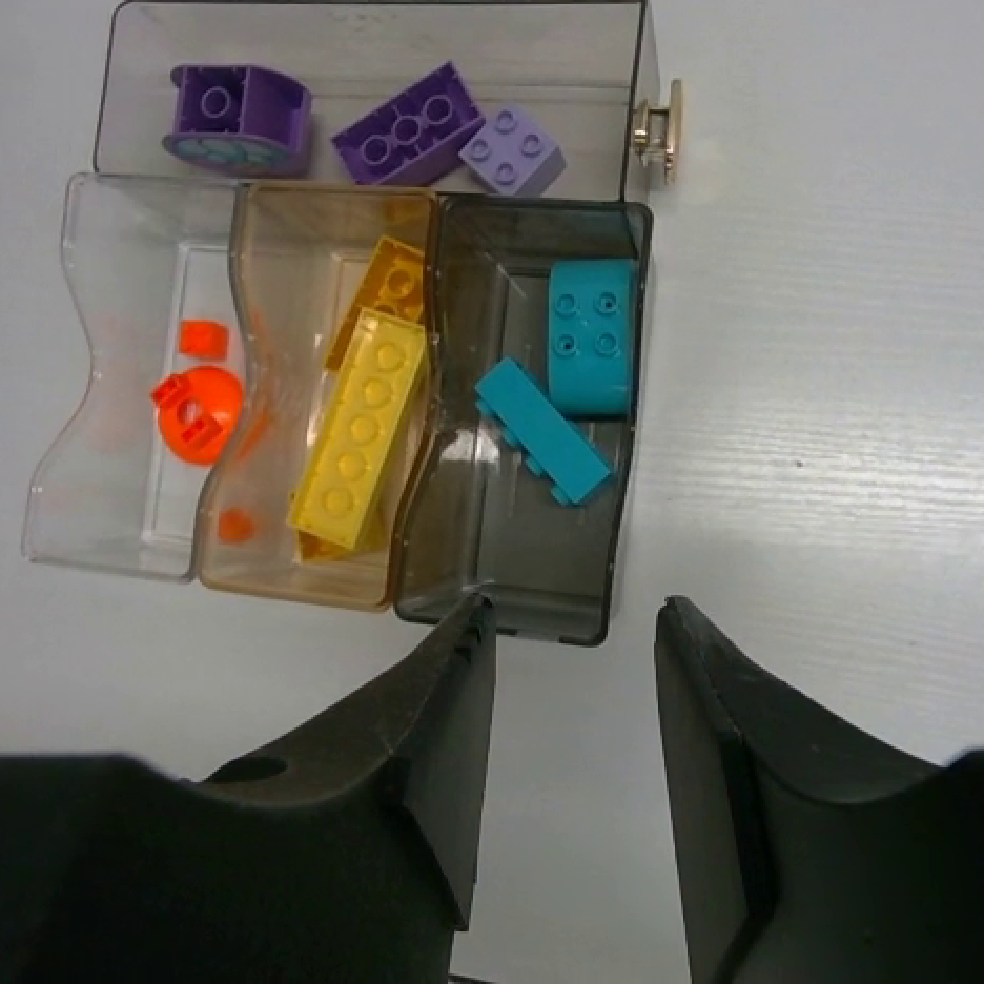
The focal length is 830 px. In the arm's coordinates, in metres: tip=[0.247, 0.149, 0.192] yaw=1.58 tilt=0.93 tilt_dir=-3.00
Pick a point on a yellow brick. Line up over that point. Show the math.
Yellow brick: at (337, 495)
Where the gripper would land: (664, 577)
Error right in the image ≈ -0.131 m
Error up in the image ≈ 0.036 m
Image right, in the arm's axes = (cos(yaw), sin(yaw)) = (cos(1.58), sin(1.58)) = (-0.009, 1.000)
Image up, in the arm's axes = (-sin(yaw), cos(yaw)) = (-1.000, -0.009)
Move = error right * image right + error up * image up = -0.131 * (-0.009, 1.000) + 0.036 * (-1.000, -0.009) = (-0.035, -0.131) m
New position = tip + move = (0.247, 0.149) + (-0.035, -0.131) = (0.212, 0.018) m
Length of the move = sqrt((-0.035)^2 + (-0.131)^2) = 0.136 m
Already lined up (within 0.02 m)? 0.136 >= 0.02, so no
